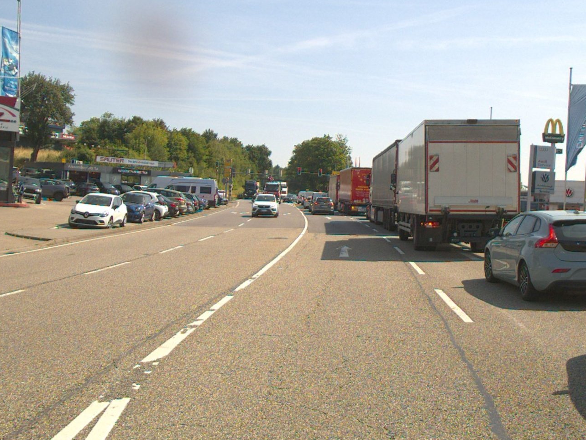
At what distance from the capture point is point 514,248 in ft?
41.8

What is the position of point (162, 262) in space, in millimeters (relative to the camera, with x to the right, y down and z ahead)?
(-3175, 982, 17992)

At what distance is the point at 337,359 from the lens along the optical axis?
7.15m

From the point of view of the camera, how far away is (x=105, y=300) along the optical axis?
11031mm

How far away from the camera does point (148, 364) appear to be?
682 centimetres

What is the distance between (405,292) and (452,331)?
3.73m

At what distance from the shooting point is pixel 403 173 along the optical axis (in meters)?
26.9

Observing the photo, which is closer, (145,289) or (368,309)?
(368,309)

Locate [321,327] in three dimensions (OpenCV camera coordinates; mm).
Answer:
(340, 1238, 8954)

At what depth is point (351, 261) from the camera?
18.4m

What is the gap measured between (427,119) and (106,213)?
1639 centimetres

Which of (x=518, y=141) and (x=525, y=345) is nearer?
(x=525, y=345)

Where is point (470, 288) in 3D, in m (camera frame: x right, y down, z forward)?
(3.17, 1.16, 13.22)

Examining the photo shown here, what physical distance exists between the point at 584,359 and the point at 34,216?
3194 centimetres

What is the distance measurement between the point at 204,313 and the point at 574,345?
4.66 metres

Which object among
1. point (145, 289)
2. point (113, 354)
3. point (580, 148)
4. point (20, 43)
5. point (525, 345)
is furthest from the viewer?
point (20, 43)

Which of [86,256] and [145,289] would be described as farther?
[86,256]

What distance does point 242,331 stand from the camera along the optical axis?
28.0 ft

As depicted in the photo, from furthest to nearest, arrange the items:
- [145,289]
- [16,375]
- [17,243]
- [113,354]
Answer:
1. [17,243]
2. [145,289]
3. [113,354]
4. [16,375]

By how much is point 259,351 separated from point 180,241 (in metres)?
19.3

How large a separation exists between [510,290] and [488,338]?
4.76 m

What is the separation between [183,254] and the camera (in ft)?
66.5

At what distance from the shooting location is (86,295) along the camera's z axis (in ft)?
38.2
